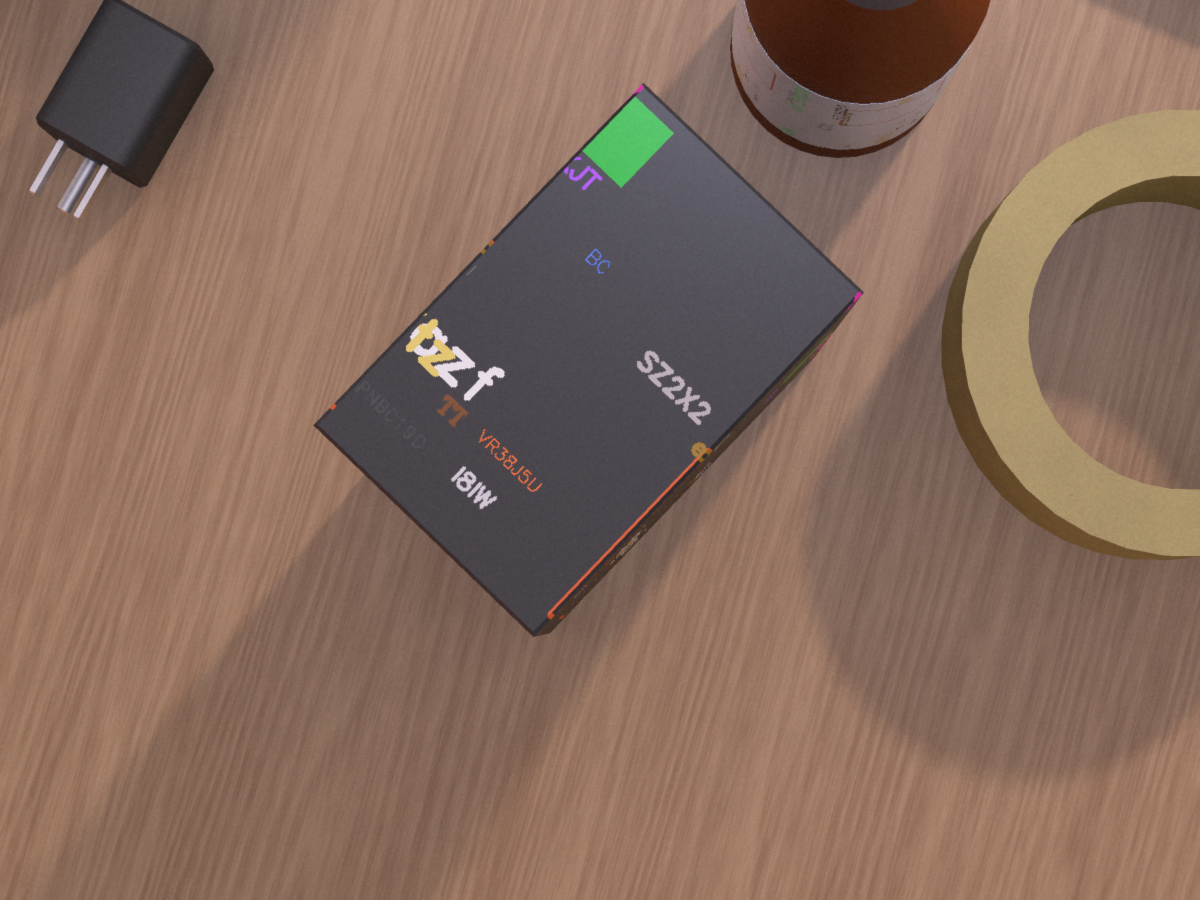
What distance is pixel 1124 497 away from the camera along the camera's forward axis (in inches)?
29.82

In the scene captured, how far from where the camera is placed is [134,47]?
779mm

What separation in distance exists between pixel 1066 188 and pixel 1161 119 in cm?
2.9

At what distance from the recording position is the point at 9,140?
812mm

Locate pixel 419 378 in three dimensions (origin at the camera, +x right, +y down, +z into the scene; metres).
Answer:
(-0.037, -0.015, 0.647)

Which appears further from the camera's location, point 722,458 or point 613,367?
point 722,458

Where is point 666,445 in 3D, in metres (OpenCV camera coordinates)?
(0.014, -0.001, 0.646)

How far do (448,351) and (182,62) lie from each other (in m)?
0.169

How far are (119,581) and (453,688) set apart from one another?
0.294 feet

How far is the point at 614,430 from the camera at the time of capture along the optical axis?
646mm

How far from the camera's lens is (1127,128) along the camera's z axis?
76.2 centimetres

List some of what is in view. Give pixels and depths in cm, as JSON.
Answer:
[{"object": "charger", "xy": [120, 102], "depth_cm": 77.8}]

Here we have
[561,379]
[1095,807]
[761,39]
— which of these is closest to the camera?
[561,379]

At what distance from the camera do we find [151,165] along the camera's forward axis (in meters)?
0.798

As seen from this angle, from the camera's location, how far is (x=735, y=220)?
25.51 inches

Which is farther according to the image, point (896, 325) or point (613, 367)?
point (896, 325)

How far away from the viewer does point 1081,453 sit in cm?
75.8

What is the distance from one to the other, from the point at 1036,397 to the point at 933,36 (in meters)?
0.103
